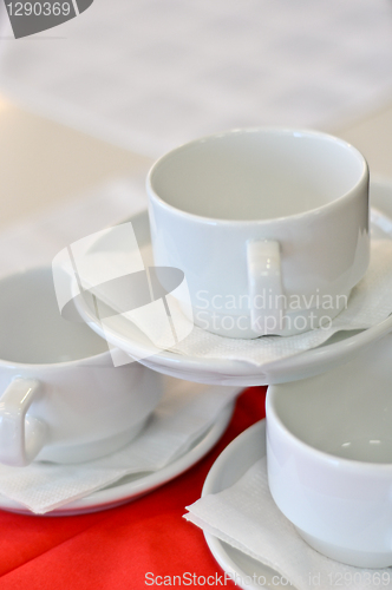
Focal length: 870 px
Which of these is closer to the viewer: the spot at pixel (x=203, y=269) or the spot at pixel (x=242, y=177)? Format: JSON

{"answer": "spot at pixel (x=203, y=269)"}

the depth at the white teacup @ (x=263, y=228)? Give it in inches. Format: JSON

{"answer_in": 12.3}

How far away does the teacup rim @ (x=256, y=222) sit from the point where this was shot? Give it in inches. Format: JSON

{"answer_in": 12.3}

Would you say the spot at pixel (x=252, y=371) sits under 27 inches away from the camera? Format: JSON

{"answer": true}

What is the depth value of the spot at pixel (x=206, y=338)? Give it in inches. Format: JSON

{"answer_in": 13.6}

